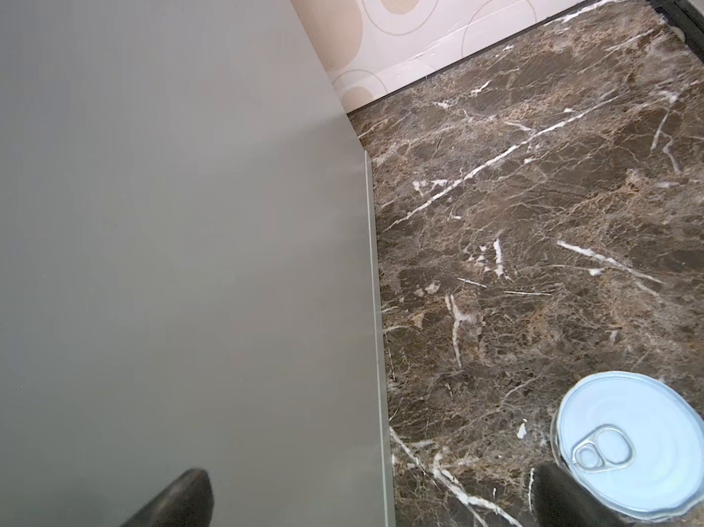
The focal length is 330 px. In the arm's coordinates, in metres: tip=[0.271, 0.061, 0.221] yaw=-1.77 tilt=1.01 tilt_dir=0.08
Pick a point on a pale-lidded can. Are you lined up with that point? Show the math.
Pale-lidded can: pixel (636, 443)
Where the gripper would land if lowered vertically: (474, 484)
Offset right in the image ≈ 0.103 m
Offset up in the image ≈ 0.019 m
Image right, in the arm's axes = (cos(yaw), sin(yaw)) = (cos(-1.77), sin(-1.77)) = (-0.198, -0.980)
Image up, in the arm's axes = (-sin(yaw), cos(yaw)) = (0.980, -0.198)
Move = offset right × image right + offset up × image up = 0.103 × (-0.198, -0.980) + 0.019 × (0.980, -0.198) = (-0.002, -0.105) m
New position = tip + move = (0.271, 0.061) + (-0.002, -0.105) = (0.269, -0.044) m
Distance to move = √((-0.002)² + (-0.105)²) = 0.105 m
Lined up (within 0.02 m)? 0.105 ≥ 0.02, so no
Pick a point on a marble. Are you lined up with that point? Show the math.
Marble: pixel (567, 206)
Where the gripper would land if lowered vertically: (474, 484)
Offset right in the image ≈ 0.123 m
Offset up in the image ≈ 0.226 m
Image right, in the arm's axes = (cos(yaw), sin(yaw)) = (cos(-1.77), sin(-1.77)) = (-0.198, -0.980)
Image up, in the arm's axes = (-sin(yaw), cos(yaw)) = (0.980, -0.198)
Move = offset right × image right + offset up × image up = 0.123 × (-0.198, -0.980) + 0.226 × (0.980, -0.198) = (0.197, -0.165) m
New position = tip + move = (0.271, 0.061) + (0.197, -0.165) = (0.468, -0.104) m
Distance to move = √(0.197² + (-0.165)²) = 0.257 m
Lined up (within 0.02 m)? 0.257 ≥ 0.02, so no
